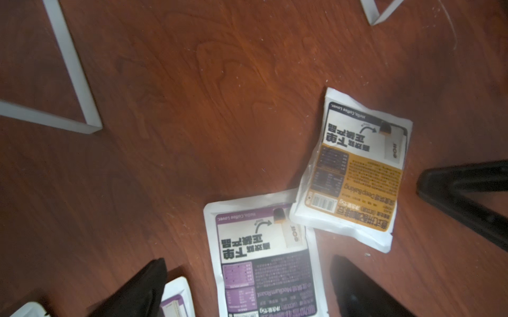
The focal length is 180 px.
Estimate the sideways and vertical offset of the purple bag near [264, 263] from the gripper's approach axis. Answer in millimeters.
Right 13 mm / down 65 mm.
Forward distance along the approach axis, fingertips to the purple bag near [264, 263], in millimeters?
Around 45 mm.
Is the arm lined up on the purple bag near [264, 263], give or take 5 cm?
No.
